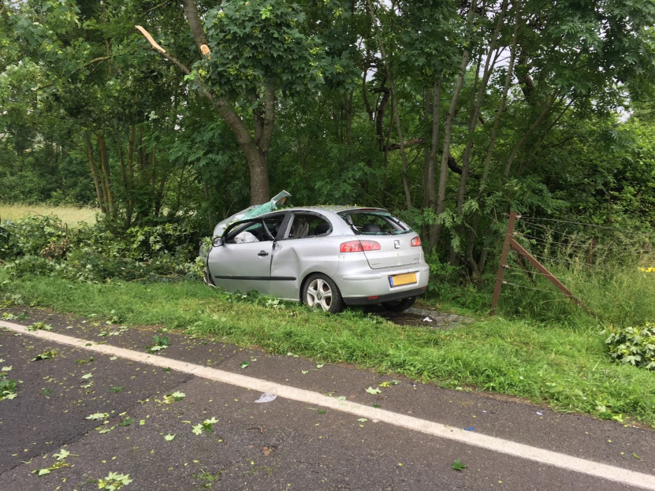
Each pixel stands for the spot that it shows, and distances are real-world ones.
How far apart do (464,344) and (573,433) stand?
65.7 inches

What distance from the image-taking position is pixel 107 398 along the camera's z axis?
12.0ft

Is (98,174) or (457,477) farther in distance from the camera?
(98,174)

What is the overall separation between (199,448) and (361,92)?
8.97 meters

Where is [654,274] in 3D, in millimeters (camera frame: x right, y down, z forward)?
(4018, 357, 5594)

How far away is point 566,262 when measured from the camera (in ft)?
21.5

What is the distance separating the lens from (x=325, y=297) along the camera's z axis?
595cm

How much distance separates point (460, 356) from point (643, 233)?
4.96 meters

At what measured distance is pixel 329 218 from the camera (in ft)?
20.1

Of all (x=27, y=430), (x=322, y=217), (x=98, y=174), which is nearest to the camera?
(x=27, y=430)

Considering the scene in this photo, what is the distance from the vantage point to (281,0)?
270 inches

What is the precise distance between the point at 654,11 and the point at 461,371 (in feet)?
17.0

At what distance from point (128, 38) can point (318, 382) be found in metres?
9.46

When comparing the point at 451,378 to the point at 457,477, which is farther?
the point at 451,378

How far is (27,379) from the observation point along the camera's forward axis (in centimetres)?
409

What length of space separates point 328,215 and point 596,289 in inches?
140

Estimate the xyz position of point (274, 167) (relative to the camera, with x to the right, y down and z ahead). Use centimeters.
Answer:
(-117, -172, 1000)

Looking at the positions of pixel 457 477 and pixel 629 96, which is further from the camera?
pixel 629 96

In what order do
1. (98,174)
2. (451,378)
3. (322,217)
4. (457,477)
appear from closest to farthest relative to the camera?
(457,477) → (451,378) → (322,217) → (98,174)

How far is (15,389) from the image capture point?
3.86m

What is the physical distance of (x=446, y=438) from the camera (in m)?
2.99

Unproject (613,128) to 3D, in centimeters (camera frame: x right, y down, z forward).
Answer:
(473, -193, 754)

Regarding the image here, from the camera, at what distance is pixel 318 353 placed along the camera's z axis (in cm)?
450
